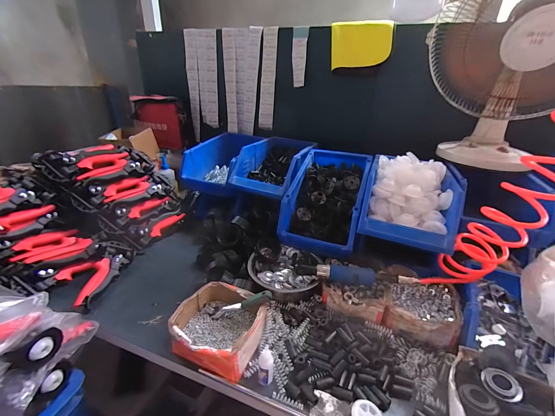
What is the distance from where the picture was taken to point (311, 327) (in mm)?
534

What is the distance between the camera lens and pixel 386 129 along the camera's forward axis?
1078mm

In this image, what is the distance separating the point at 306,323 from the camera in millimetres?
545

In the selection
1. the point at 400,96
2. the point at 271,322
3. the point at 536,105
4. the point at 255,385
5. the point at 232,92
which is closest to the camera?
the point at 255,385

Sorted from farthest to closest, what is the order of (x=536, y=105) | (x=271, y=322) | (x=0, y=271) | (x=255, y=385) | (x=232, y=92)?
(x=232, y=92) → (x=536, y=105) → (x=0, y=271) → (x=271, y=322) → (x=255, y=385)

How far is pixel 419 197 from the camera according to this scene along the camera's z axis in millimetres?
617

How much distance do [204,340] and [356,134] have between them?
0.972m

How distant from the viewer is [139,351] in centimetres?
56.0

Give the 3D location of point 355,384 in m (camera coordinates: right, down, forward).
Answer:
(0.137, 0.309, 0.457)

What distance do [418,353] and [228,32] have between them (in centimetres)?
124.7

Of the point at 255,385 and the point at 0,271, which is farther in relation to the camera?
the point at 0,271

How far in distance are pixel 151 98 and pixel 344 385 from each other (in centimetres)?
123.3

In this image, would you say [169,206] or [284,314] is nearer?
[284,314]

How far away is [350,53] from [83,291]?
1064mm

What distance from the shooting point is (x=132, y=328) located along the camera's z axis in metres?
0.564

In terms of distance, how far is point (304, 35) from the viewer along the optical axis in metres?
0.966

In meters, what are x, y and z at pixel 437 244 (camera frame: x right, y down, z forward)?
(0.344, 0.079, 0.561)

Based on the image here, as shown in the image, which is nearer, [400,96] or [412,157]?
[412,157]

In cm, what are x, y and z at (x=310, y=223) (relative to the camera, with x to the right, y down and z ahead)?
(9.2, 4.3, 73.2)

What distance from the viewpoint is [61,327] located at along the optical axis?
0.483 m

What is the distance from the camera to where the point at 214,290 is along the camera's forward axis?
0.579m

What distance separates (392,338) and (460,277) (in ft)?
0.654

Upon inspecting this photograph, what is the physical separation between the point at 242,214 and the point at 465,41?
77.2cm
